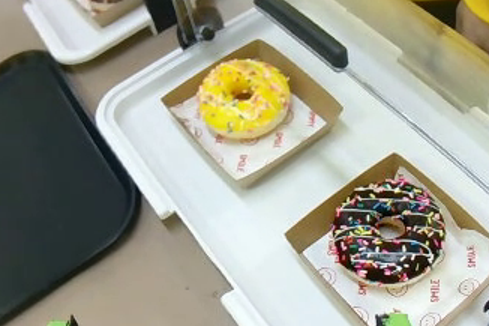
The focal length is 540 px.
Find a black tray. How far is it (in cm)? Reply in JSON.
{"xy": [14, 194], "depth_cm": 55.1}
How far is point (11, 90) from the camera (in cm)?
64.8
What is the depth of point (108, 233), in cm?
50.6
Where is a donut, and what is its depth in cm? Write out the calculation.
Position in the image: (377, 259)
Endpoints: (332, 232), (444, 232)
Size in the image = 444 - 332 = 112 px
Physical size ≈ 9.2 cm
Depth = focal length · physical size / size in the image = 540 · 9.2 / 112 = 44.4 cm
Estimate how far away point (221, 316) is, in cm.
44.5
